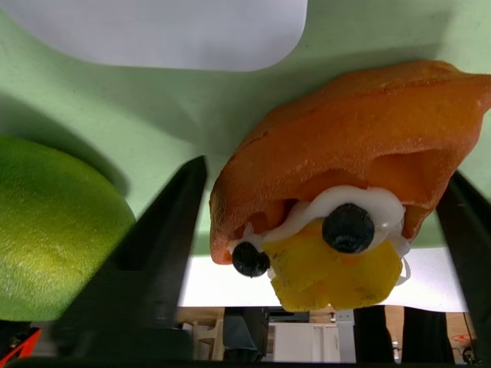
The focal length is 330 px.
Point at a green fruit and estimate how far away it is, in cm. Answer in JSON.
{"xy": [46, 219], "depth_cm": 10.5}
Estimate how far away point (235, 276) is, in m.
0.24
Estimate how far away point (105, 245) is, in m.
0.12
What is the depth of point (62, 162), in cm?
11.8
